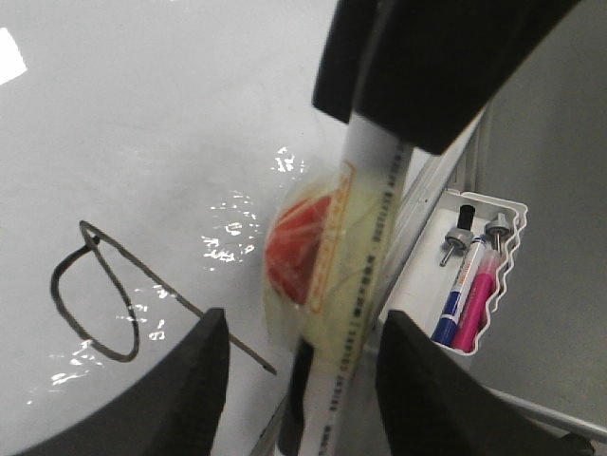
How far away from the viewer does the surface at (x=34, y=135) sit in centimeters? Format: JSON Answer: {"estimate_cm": 18.1}
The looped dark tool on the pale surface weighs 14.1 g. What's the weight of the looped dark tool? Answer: 14.1 g
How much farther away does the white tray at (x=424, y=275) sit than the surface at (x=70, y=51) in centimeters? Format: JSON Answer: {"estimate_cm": 27.2}
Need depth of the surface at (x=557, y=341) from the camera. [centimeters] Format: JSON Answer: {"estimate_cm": 120.8}
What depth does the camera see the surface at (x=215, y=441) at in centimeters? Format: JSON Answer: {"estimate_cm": 17.8}
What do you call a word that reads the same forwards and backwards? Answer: A palindrome
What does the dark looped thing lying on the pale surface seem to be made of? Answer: Dark metal, by the look of it
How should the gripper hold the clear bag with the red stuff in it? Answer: Pinch it gently so the thin plastic doesn't tear.
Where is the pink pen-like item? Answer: It's in the small white tray, next to a dark blue and white pen-like item.
